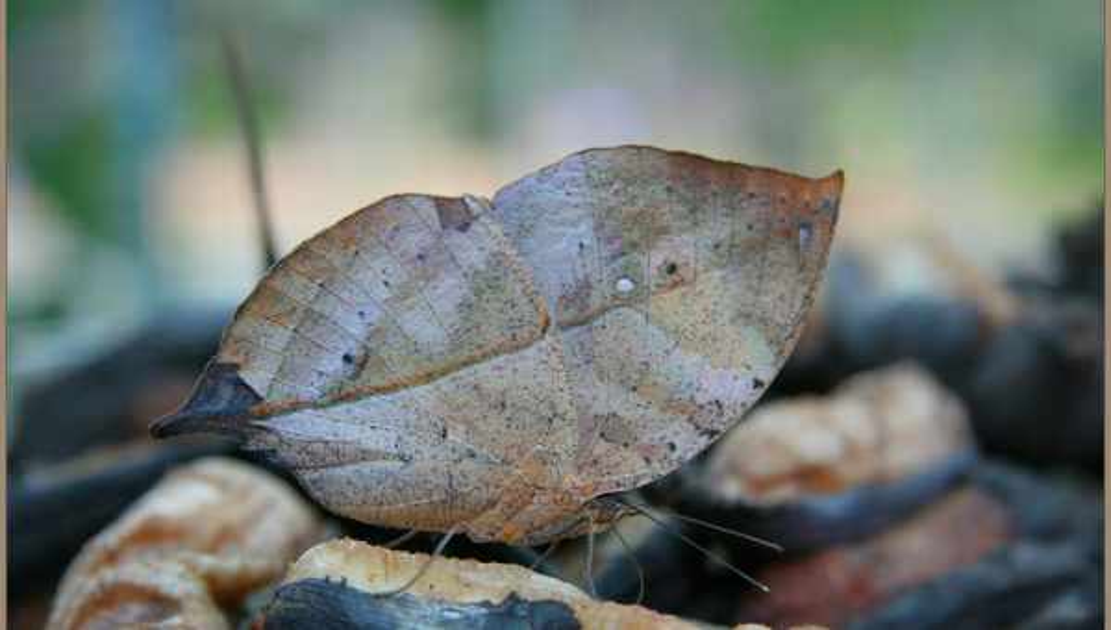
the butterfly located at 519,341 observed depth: 0.211 m
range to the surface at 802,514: 0.240 m
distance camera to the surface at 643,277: 0.211 m
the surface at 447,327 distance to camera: 0.210 m
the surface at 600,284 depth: 0.211 m
